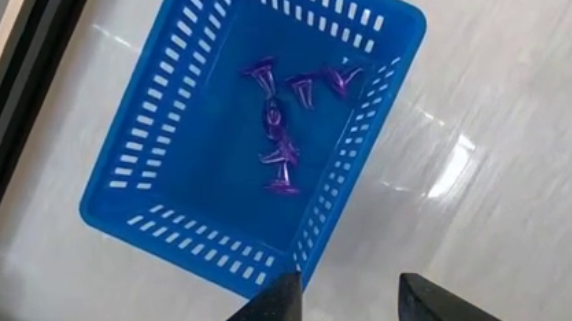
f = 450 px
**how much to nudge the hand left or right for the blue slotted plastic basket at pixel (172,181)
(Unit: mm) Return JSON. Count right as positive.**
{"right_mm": -91}

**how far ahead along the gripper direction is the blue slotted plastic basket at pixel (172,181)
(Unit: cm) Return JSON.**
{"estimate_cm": 15.0}

